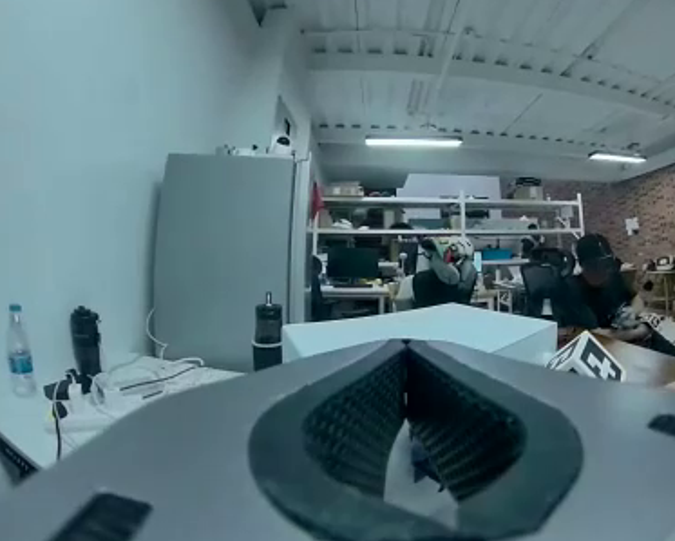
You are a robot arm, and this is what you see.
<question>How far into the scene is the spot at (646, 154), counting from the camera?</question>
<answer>approximately 2403 millimeters</answer>
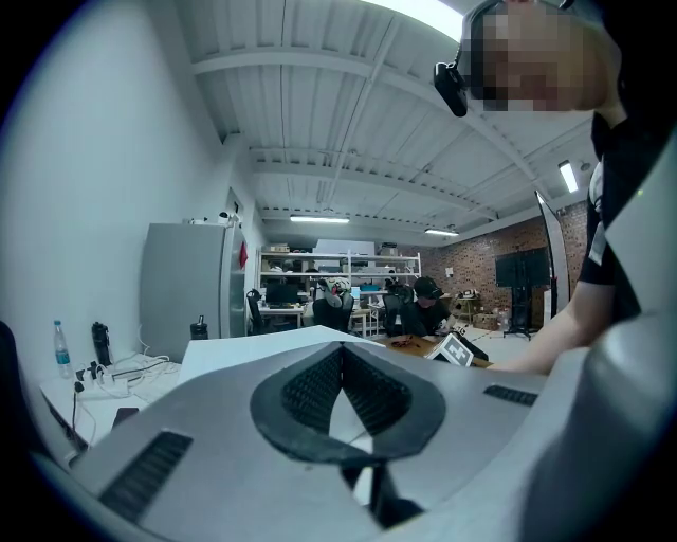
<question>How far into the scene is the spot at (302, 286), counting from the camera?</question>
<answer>approximately 3685 millimeters</answer>
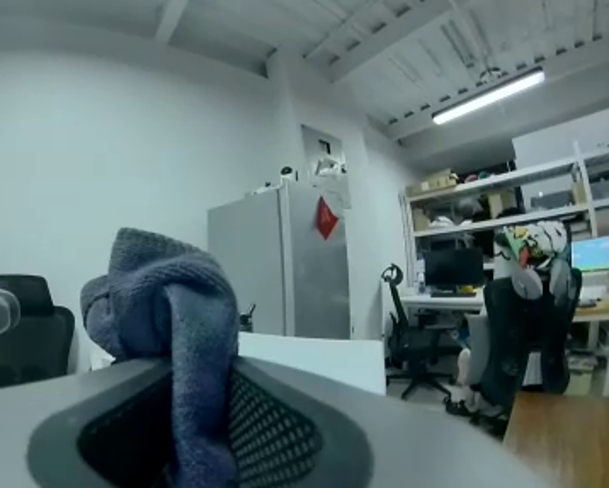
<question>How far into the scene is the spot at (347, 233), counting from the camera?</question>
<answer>approximately 1998 millimeters</answer>
